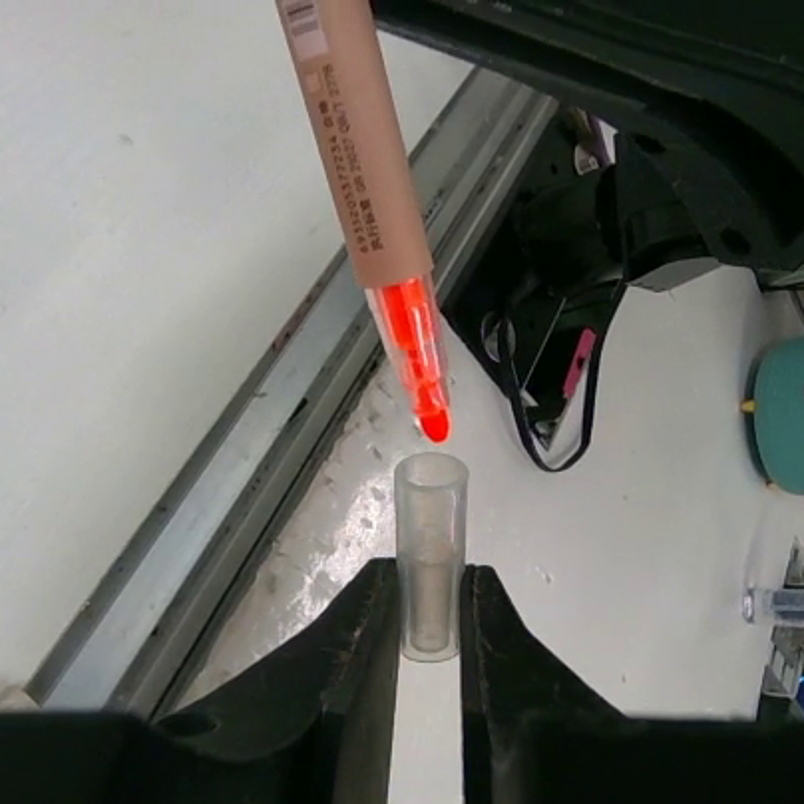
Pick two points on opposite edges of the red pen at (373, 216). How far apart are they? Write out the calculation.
Physical size ≈ 1.0 cm
Edges: (342, 225), (417, 204)
Size in pixels = sqrt((417 - 342)^2 + (225 - 204)^2) = 78 px
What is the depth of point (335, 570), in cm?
35.5
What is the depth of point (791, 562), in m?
0.775
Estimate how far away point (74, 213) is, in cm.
27.5
